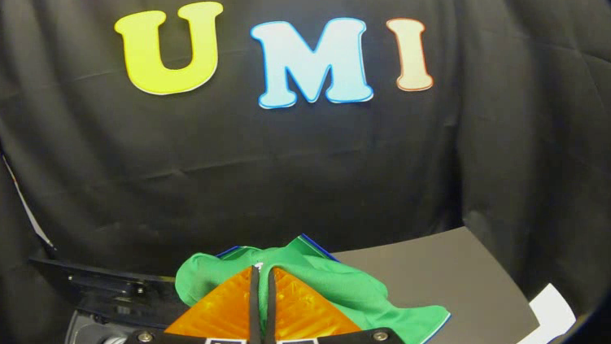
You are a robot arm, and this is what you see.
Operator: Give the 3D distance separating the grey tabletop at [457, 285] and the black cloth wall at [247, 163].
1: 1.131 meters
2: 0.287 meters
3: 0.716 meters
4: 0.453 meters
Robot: 3
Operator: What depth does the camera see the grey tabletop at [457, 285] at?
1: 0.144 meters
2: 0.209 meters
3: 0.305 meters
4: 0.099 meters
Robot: 3
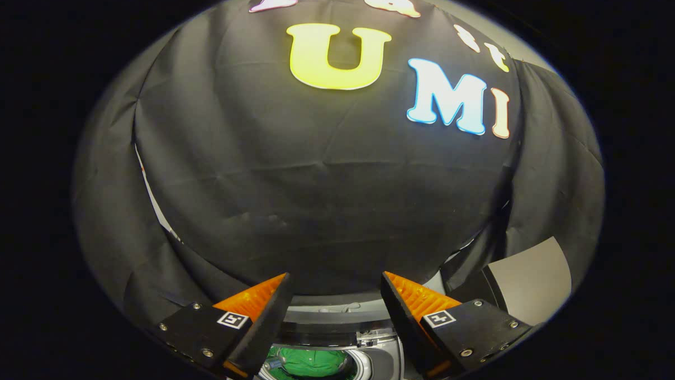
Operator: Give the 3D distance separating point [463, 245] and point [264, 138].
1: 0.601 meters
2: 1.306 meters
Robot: 2
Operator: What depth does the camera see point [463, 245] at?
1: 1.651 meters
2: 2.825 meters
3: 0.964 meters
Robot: 3
